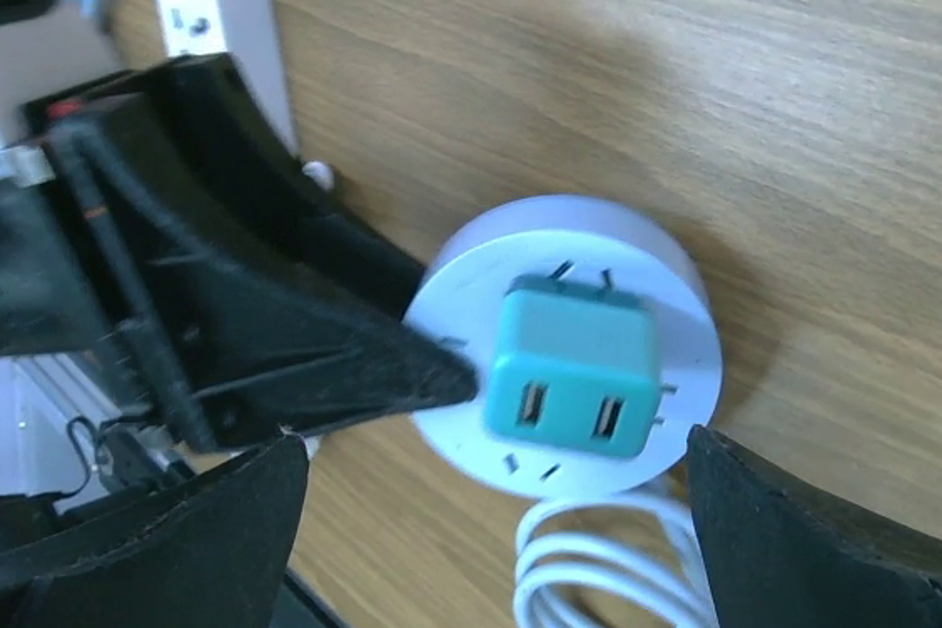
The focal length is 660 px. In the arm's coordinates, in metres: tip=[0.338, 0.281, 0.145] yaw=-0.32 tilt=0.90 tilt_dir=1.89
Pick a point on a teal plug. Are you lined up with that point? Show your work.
Teal plug: at (572, 364)
Where the gripper would land, going straight down: (534, 429)
Offset right in the image ≈ 0.009 m
Offset up in the image ≈ 0.017 m
Image right, in the arm's axes = (cos(yaw), sin(yaw)) = (cos(-0.32), sin(-0.32)) = (0.949, -0.315)
Image up, in the arm's axes = (-sin(yaw), cos(yaw)) = (0.315, 0.949)
Move = offset right × image right + offset up × image up = 0.009 × (0.949, -0.315) + 0.017 × (0.315, 0.949) = (0.014, 0.013) m
New position = tip + move = (0.338, 0.281) + (0.014, 0.013) = (0.352, 0.294) m
Distance to move = √(0.014² + 0.013²) = 0.019 m
Lined up (within 0.02 m)? 0.019 < 0.02, so yes
